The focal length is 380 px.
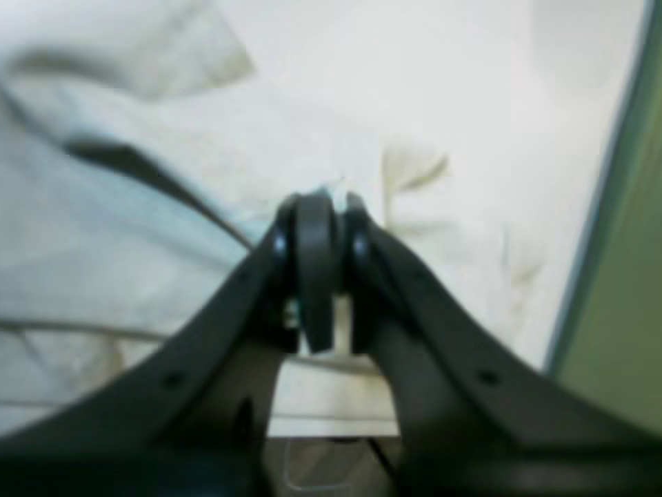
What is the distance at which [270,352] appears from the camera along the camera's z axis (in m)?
0.088

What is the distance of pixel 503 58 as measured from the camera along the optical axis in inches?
7.83

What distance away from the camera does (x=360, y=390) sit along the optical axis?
20.5cm

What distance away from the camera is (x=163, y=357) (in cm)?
6.4

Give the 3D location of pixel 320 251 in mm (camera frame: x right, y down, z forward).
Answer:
(-3, 1, 92)

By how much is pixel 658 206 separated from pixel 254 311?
0.301 metres

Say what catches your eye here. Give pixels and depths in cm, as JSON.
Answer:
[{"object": "cloth", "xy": [66, 228], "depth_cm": 14.6}]

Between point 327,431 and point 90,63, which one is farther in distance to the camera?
point 327,431

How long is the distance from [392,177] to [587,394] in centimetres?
22.6

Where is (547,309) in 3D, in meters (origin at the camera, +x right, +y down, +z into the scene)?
(0.140, 0.039, 0.242)

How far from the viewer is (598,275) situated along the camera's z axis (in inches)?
9.75

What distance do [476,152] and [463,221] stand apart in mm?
40

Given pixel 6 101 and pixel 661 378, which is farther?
pixel 661 378

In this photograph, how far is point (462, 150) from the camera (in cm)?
20.0

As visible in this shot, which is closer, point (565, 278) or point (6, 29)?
point (6, 29)

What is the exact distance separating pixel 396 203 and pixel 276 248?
0.330ft

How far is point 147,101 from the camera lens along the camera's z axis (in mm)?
145

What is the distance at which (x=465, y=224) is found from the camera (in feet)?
0.640
